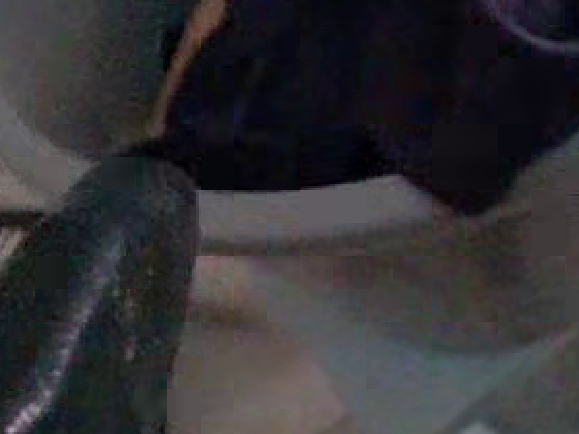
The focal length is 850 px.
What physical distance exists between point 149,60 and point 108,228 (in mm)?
331

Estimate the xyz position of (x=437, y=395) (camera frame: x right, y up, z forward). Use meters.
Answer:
(0.080, -0.096, 0.457)

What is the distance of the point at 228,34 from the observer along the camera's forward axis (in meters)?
0.309

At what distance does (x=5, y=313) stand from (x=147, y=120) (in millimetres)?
325

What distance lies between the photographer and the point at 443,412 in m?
0.454

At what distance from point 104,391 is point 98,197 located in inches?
0.80

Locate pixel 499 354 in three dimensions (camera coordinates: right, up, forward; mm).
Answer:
(110, -72, 438)

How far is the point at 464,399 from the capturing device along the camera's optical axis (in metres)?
0.453

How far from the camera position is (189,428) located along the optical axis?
82.0cm

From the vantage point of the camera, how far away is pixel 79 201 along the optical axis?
8.2cm

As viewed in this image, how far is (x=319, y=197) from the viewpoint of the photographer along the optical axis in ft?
0.604

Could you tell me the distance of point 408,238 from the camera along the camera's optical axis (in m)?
0.178

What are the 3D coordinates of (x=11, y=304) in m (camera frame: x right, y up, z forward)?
(-0.021, -0.007, 0.068)

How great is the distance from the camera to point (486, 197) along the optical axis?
169 millimetres

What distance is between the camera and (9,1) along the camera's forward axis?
0.323m
